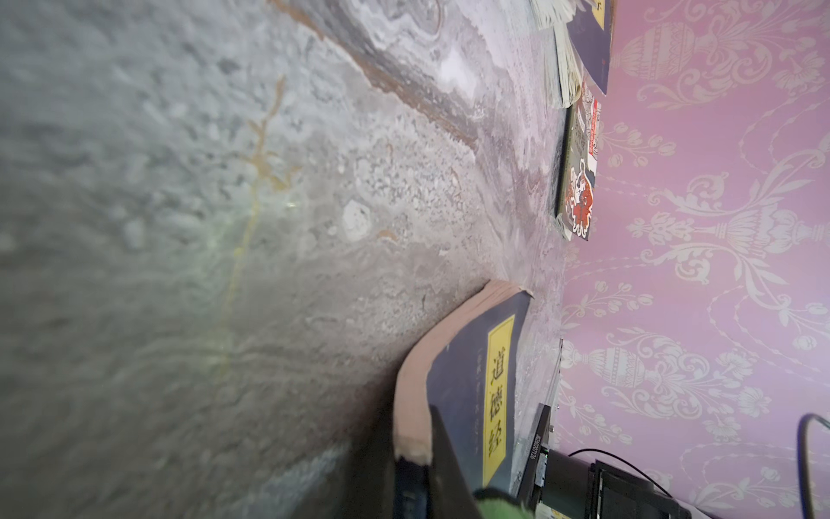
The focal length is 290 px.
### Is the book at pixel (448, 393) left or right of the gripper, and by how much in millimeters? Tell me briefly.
Probably 14 mm to the right.

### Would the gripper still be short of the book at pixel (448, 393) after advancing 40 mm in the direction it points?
no

